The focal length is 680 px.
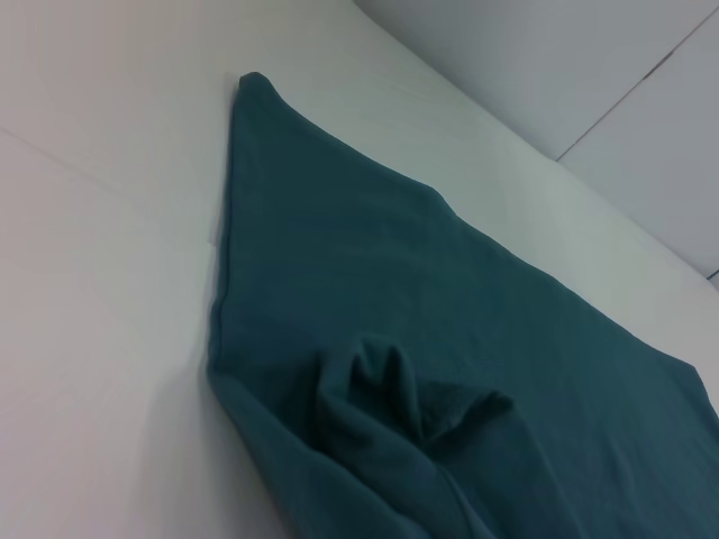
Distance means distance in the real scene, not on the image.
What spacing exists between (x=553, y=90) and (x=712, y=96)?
218 millimetres

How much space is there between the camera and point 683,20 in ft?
2.758

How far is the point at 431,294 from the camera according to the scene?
0.443 meters

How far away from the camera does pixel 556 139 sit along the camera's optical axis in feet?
3.070

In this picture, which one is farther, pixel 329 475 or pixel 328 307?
pixel 328 307

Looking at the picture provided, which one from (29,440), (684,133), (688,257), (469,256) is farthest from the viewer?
(688,257)

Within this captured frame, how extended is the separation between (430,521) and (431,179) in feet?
1.168

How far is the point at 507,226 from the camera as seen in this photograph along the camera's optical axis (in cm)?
63.9

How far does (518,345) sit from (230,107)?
0.252 m

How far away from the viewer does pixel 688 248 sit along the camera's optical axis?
1082mm

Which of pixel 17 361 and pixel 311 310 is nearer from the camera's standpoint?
pixel 17 361

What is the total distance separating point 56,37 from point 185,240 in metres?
0.140

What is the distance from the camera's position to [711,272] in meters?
1.117

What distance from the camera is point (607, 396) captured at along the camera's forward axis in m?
0.516

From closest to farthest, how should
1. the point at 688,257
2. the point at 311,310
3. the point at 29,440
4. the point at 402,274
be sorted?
the point at 29,440
the point at 311,310
the point at 402,274
the point at 688,257

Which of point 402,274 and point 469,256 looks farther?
point 469,256

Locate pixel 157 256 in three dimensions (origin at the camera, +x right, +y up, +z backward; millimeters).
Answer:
(-84, 8, -298)

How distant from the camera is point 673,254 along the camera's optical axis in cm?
107.1

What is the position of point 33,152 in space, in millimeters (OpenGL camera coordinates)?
(-134, 52, -292)

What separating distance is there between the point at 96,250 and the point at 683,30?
821 millimetres

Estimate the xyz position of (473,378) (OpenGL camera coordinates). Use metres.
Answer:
(0.072, -0.062, -0.405)

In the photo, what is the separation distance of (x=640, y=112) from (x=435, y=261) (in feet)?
1.921

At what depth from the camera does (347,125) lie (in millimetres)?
546
